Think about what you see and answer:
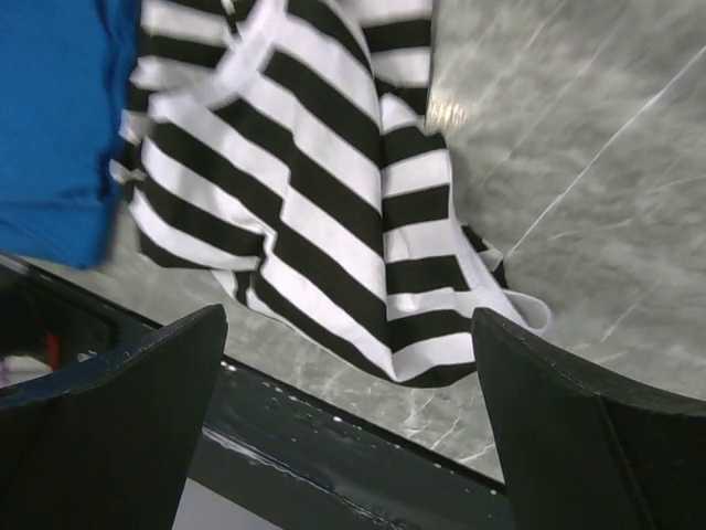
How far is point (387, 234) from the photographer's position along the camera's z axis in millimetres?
251

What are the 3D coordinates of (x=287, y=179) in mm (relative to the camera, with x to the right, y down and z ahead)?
(-46, -51, 266)

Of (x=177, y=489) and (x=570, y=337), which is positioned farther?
(x=570, y=337)

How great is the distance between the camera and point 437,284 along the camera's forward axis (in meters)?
0.24

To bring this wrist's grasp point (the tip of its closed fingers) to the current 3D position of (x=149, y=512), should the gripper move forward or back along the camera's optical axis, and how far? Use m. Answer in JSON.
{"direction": "back", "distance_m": 0.051}

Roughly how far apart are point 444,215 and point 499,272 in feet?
0.22

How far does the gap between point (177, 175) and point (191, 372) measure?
188mm

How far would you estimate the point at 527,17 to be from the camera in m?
0.25

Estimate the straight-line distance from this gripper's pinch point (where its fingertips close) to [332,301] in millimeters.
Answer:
104

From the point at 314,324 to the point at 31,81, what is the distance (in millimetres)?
297

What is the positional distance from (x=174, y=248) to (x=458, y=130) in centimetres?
20.0

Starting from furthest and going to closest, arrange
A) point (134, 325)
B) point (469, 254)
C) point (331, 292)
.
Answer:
point (134, 325), point (331, 292), point (469, 254)

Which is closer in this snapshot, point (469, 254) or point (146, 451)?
point (146, 451)

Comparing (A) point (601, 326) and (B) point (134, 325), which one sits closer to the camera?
(A) point (601, 326)

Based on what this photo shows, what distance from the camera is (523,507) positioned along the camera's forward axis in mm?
102

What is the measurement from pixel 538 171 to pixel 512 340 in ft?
0.60

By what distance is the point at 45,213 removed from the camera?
0.36 meters

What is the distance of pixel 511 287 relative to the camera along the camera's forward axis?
278 millimetres

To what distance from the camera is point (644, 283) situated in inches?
10.01

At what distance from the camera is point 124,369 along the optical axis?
89 mm

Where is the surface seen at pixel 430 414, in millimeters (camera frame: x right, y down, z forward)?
(49, 108, 308)

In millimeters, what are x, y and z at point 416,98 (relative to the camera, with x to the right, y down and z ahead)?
(34, -103, 272)

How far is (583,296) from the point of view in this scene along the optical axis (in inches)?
10.46

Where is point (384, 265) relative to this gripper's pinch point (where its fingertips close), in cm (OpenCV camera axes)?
(1.8, -1.7, 9.8)

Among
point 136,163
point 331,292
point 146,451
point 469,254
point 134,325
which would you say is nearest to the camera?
point 146,451

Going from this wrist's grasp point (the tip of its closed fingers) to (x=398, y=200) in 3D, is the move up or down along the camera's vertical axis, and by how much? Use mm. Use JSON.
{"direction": "up", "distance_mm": 54}

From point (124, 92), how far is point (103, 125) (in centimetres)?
3.0
